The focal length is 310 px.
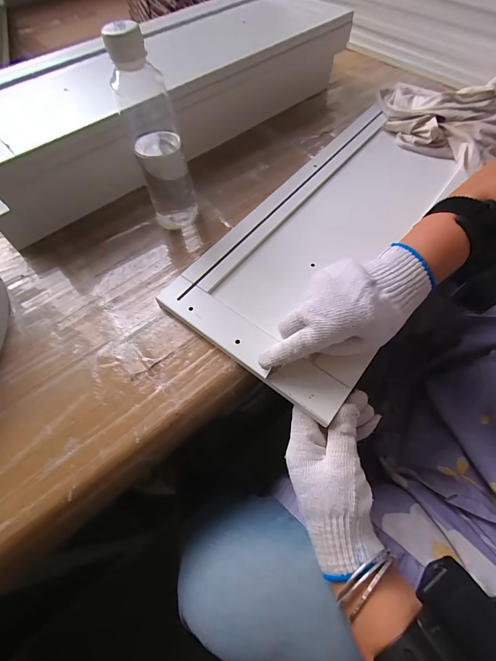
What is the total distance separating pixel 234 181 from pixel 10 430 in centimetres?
40.4

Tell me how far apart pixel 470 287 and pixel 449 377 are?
0.675ft

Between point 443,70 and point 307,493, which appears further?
point 443,70

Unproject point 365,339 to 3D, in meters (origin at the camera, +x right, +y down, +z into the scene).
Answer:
(0.098, 0.007, 0.255)

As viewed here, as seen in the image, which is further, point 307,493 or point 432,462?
point 432,462

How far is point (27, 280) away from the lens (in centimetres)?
36.5

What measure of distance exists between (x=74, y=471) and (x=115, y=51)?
352mm

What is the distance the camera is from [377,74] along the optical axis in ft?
2.082

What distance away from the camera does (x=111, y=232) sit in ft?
1.295

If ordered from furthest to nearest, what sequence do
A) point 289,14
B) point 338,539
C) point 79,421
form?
1. point 289,14
2. point 79,421
3. point 338,539

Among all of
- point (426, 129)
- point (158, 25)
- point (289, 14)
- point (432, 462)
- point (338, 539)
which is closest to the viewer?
point (338, 539)

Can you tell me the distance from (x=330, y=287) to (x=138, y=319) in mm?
204

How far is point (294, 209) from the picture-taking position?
0.402 m

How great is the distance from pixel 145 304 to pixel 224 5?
1.984ft

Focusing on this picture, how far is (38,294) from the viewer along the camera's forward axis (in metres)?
0.353

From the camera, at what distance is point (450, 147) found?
441mm

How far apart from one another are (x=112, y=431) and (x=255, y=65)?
526mm

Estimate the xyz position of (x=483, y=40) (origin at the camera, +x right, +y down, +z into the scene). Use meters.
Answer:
(0.400, -0.493, 0.521)

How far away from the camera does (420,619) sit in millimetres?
213

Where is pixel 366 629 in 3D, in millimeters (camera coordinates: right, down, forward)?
(82, 208, 213)

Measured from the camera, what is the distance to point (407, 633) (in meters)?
0.207

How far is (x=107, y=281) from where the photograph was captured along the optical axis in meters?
0.359

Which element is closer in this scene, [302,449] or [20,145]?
[302,449]
